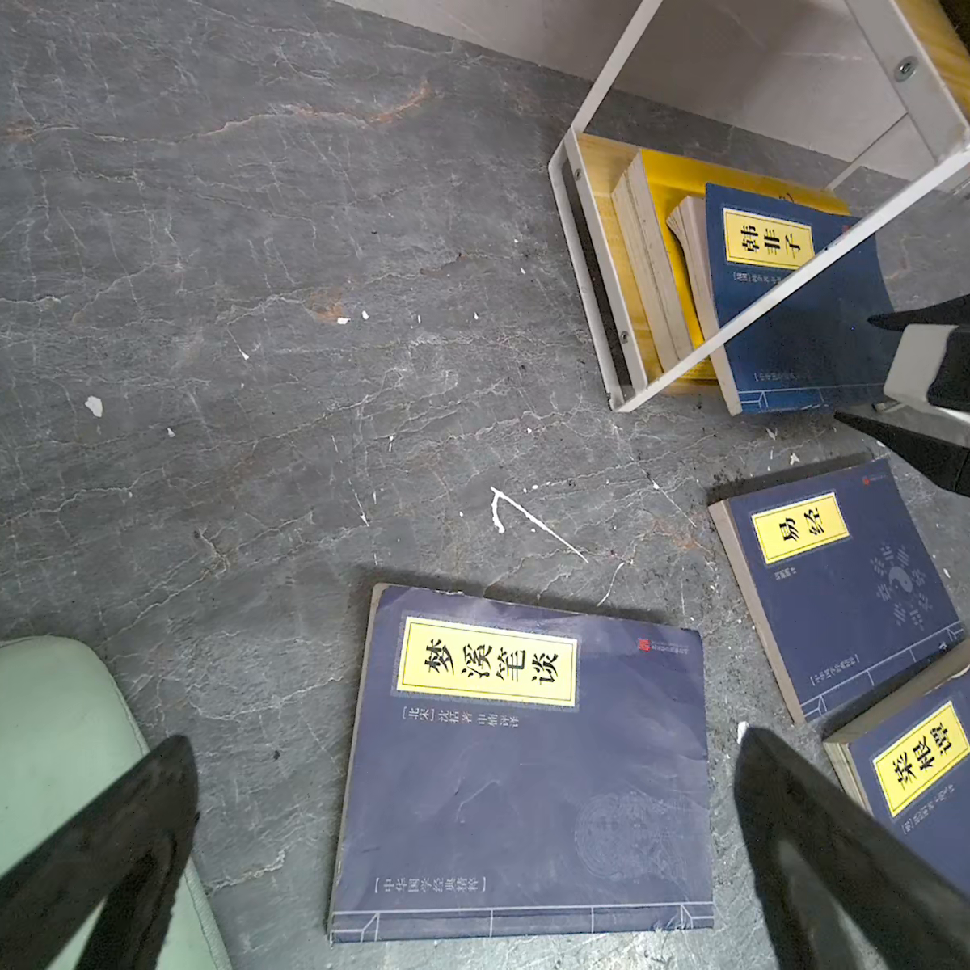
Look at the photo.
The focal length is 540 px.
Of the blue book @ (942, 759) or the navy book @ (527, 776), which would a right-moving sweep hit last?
The blue book

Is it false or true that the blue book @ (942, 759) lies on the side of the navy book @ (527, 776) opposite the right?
False

